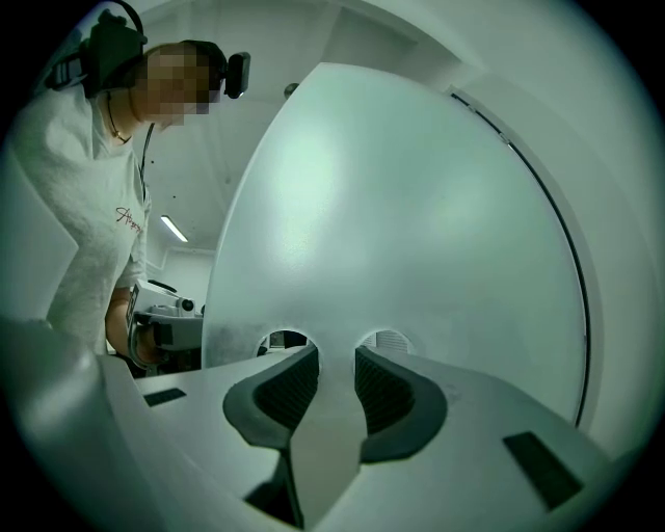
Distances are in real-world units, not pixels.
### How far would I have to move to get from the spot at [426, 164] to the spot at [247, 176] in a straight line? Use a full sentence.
The vector from the spot at [426, 164] to the spot at [247, 176] has a length of 17.9 centimeters.

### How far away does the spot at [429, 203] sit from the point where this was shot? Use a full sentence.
The picture puts the spot at [429, 203] at a depth of 12.9 centimeters.

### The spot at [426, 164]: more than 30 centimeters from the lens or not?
no

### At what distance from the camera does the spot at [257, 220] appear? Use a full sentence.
The picture puts the spot at [257, 220] at a depth of 12.1 centimeters.

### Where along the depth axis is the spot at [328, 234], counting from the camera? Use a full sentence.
Relative to the camera, the spot at [328, 234] sits at a depth of 12.2 centimeters.

